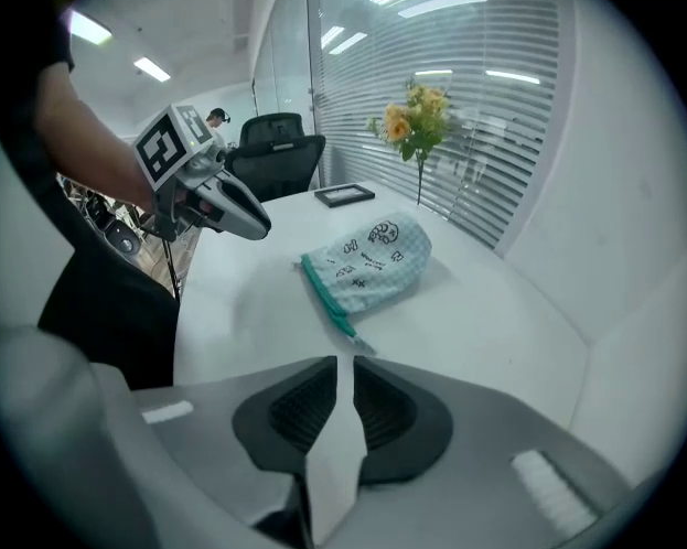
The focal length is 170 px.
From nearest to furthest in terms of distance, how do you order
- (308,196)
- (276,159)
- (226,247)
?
(226,247) < (308,196) < (276,159)

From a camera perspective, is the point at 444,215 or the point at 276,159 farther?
the point at 276,159

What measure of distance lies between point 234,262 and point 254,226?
142 millimetres

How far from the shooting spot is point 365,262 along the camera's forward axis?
252 mm

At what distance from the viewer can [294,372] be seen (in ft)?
0.28

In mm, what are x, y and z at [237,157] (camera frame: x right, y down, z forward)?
(-465, -514, 572)

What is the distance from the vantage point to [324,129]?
30.95 inches

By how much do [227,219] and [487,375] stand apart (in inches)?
14.35

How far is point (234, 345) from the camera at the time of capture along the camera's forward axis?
18.3cm

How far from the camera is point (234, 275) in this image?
0.27m

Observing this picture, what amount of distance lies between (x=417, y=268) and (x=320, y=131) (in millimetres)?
1082

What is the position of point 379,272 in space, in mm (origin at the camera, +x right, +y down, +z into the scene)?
(53, -2, 241)

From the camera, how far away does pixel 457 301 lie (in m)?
0.22

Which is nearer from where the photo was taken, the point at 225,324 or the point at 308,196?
the point at 225,324

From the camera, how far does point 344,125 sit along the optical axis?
24.66 inches

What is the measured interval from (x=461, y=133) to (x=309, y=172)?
0.85 metres

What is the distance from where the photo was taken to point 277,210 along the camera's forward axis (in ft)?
1.47

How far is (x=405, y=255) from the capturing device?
9.64 inches

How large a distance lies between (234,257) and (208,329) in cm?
15.9

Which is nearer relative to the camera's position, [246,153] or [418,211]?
[418,211]

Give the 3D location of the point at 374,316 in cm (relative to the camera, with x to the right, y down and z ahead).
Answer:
(4.0, 5.5, 21.2)

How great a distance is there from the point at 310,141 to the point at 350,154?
224 millimetres

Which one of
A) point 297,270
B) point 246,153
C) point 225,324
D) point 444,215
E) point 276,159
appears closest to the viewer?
point 225,324
